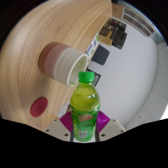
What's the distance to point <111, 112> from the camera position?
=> roughly 163.9cm
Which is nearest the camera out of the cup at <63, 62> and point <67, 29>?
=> the cup at <63, 62>
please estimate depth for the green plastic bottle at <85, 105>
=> roughly 9.1cm
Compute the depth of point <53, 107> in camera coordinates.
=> roughly 28.9cm
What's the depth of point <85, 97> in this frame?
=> roughly 9.4cm
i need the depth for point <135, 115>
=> roughly 146.2cm
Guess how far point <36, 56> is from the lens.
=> roughly 9.2cm
